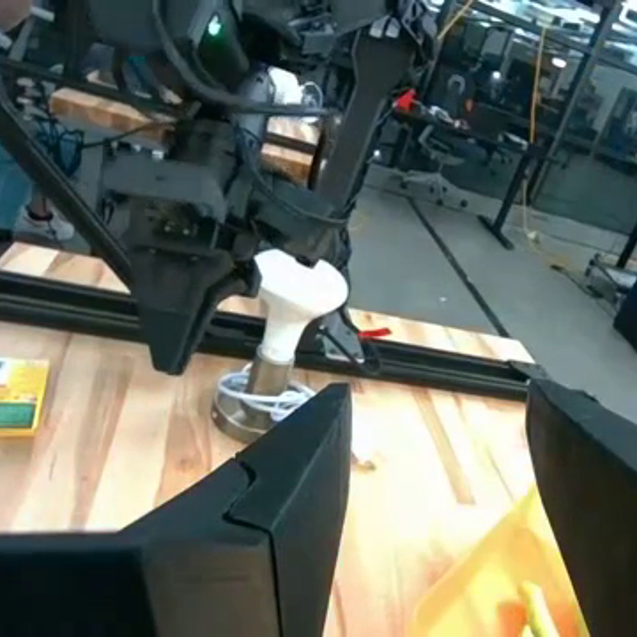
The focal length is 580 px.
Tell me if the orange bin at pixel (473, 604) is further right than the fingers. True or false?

true

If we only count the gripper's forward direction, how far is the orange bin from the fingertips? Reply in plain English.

264 mm in the pointing direction.

